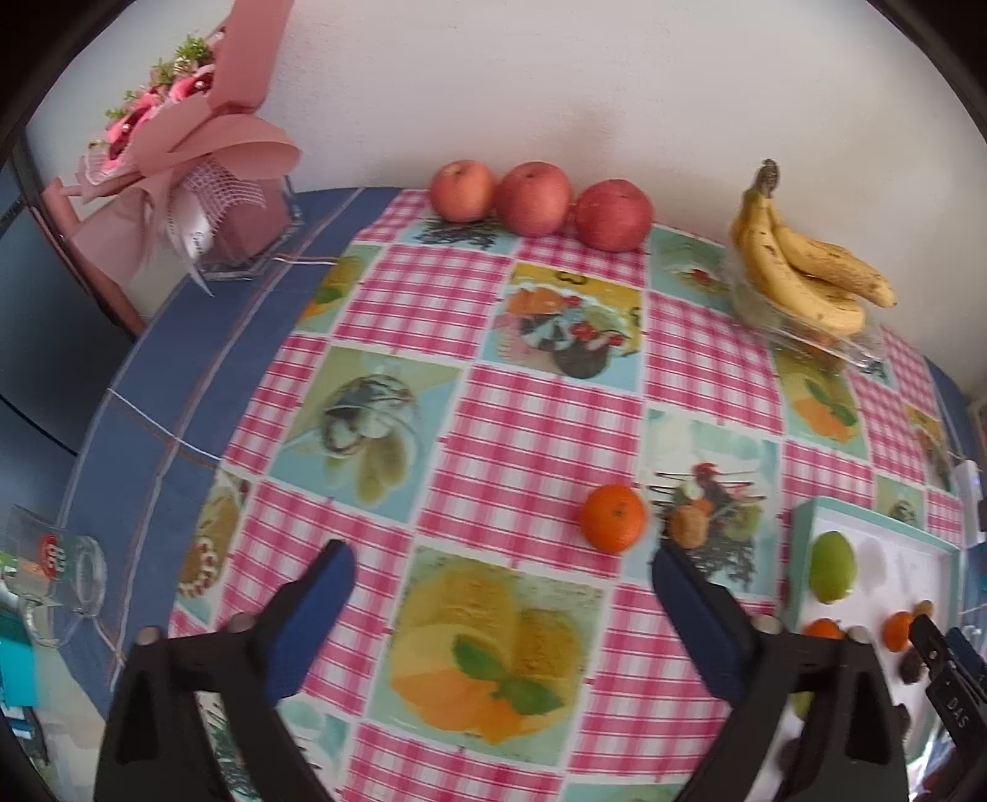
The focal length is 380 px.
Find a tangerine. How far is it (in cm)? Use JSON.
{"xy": [615, 516], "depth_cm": 18.8}
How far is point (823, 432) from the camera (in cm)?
23.1
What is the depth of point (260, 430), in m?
0.24
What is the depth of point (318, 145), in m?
0.35
